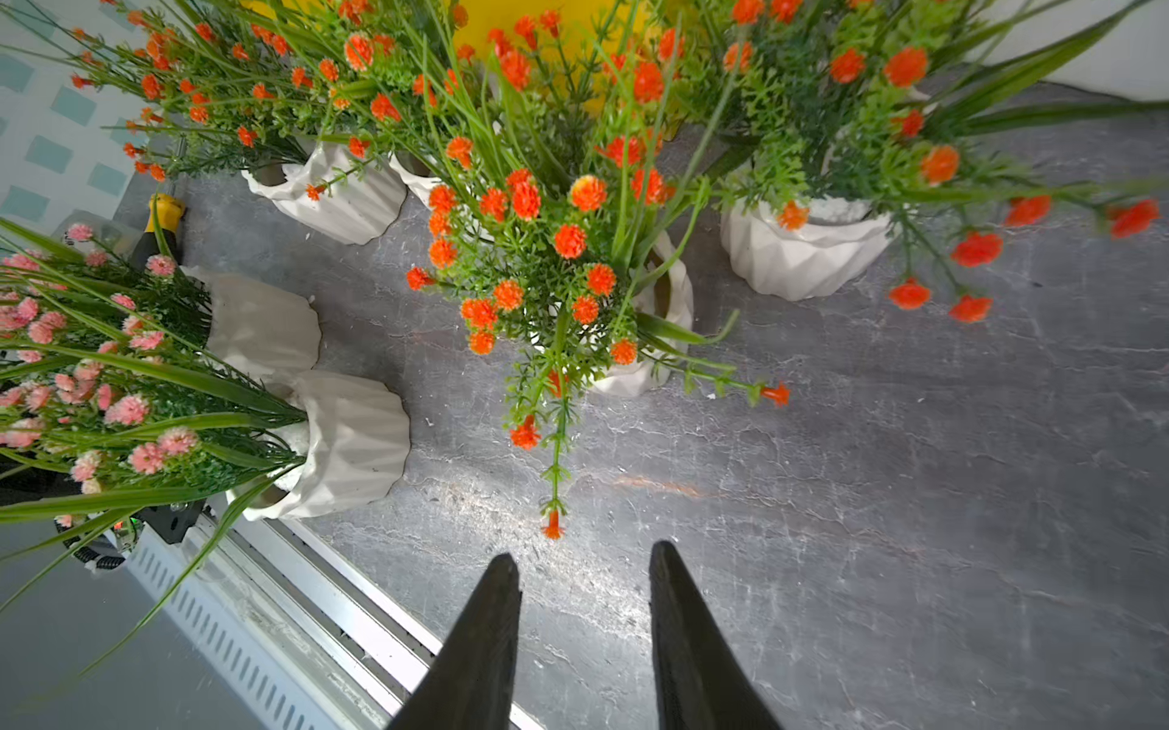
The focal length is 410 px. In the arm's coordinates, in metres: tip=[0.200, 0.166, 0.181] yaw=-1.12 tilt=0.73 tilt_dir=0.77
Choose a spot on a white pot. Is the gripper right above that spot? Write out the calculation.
White pot: at (793, 264)
Where the gripper would land: (651, 504)
Gap right in the image: about 0.079 m
Gap up in the image: about 0.116 m
Image right, in the arm's axes = (cos(yaw), sin(yaw)) = (cos(-1.12), sin(-1.12)) = (0.436, -0.900)
Image up, in the arm's axes = (-sin(yaw), cos(yaw)) = (0.900, 0.436)
Move = gap right * image right + gap up * image up = 0.079 * (0.436, -0.900) + 0.116 * (0.900, 0.436) = (0.139, -0.021) m
New position = tip + move = (0.200, 0.166) + (0.139, -0.021) = (0.339, 0.145) m
Length of the move = sqrt(0.139^2 + (-0.021)^2) = 0.141 m
Lined up (within 0.02 m)? 0.141 >= 0.02, so no
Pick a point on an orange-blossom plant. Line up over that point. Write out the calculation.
Orange-blossom plant: at (834, 125)
Where the gripper would land: (651, 504)
Gap right in the image: about 0.077 m
Gap up in the image: about 0.127 m
Image right, in the arm's axes = (cos(yaw), sin(yaw)) = (cos(-1.12), sin(-1.12)) = (0.436, -0.900)
Image up, in the arm's axes = (-sin(yaw), cos(yaw)) = (0.900, 0.436)
Move = gap right * image right + gap up * image up = 0.077 * (0.436, -0.900) + 0.127 * (0.900, 0.436) = (0.148, -0.014) m
New position = tip + move = (0.200, 0.166) + (0.148, -0.014) = (0.348, 0.152) m
Length of the move = sqrt(0.148^2 + (-0.014)^2) = 0.149 m
Already lined up (within 0.02 m)? 0.149 >= 0.02, so no
